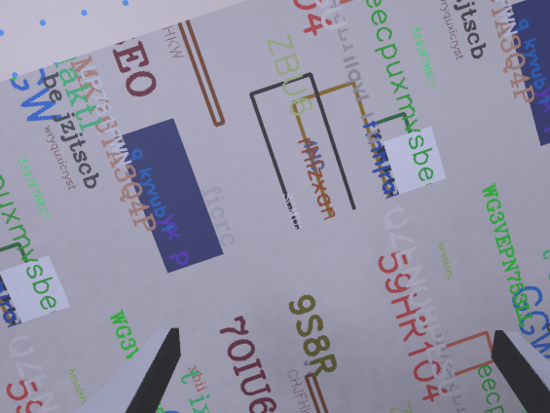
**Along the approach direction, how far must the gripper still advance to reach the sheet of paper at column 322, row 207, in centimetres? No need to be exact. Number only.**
7

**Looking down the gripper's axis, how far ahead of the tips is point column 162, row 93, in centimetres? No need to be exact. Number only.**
7

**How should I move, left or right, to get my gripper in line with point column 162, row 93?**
left

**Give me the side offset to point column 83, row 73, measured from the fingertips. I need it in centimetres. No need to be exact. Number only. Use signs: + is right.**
-9

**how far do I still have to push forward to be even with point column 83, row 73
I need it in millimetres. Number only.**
72

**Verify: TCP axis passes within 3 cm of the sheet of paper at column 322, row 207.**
Yes

